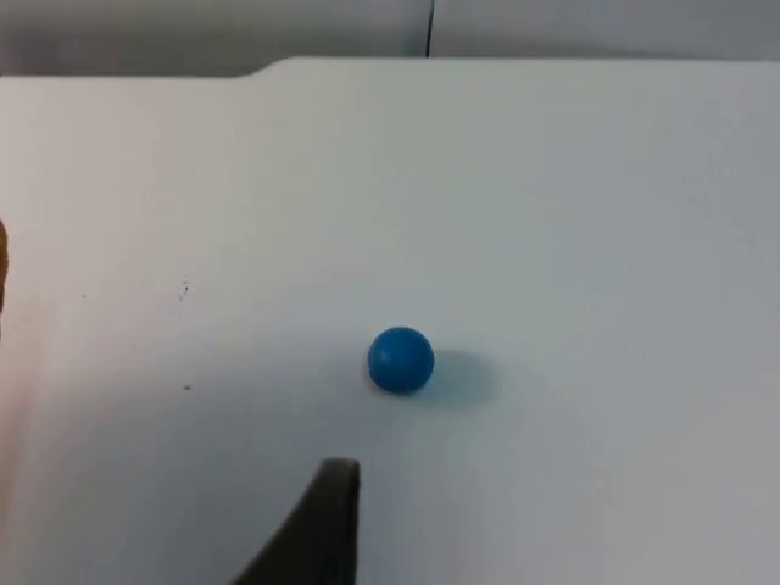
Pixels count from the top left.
[request] depth of the small blue ball
a) 43.7 cm
b) 7.0 cm
c) 12.8 cm
d) 23.7 cm
[reply] a)
[request] Tell me if the small blue ball would slide into a 9.4 cm opening without touching the sides.
a) Yes
b) No
[reply] a)
